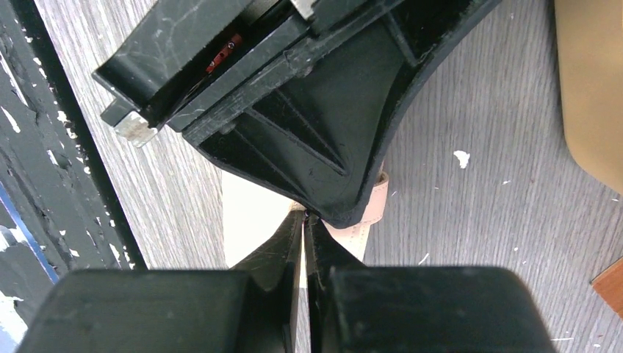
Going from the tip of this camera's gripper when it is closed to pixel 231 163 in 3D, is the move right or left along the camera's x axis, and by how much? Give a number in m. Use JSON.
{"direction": "left", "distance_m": 0.020}

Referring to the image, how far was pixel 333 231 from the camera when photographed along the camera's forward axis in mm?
164

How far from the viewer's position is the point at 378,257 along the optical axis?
188mm

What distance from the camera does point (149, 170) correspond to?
0.571 feet

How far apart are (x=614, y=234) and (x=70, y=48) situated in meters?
0.29

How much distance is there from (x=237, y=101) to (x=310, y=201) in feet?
0.20

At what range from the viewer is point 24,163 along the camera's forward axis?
17.8 centimetres

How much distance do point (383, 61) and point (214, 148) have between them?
0.175 ft

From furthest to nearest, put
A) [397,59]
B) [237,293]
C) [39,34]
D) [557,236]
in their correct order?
[557,236] > [39,34] > [397,59] > [237,293]

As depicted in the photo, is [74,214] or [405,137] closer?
[405,137]

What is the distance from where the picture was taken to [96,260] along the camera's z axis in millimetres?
208

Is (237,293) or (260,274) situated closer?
(237,293)

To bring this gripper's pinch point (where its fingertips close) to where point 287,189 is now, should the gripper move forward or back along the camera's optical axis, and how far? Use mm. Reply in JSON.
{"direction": "back", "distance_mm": 32}

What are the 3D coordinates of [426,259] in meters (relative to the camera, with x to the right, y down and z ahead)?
(0.070, 0.047, 0.186)

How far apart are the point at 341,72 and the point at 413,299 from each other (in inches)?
2.66

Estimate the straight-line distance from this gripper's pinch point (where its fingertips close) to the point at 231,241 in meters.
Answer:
0.05

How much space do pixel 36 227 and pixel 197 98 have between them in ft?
0.64

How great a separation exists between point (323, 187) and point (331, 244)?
0.084 feet

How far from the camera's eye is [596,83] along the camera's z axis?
0.11 m

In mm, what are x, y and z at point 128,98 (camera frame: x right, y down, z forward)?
(-35, -16, 62)

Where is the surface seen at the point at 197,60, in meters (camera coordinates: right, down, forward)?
(-0.027, -0.030, 0.078)

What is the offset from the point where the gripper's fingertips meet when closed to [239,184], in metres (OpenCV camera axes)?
(-0.032, -0.016, 0.013)

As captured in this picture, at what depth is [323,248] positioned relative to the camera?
98 millimetres

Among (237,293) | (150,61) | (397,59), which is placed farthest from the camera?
(397,59)

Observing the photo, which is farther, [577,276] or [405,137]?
[577,276]

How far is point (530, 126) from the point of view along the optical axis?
0.15 meters

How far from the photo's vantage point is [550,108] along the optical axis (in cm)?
14.2
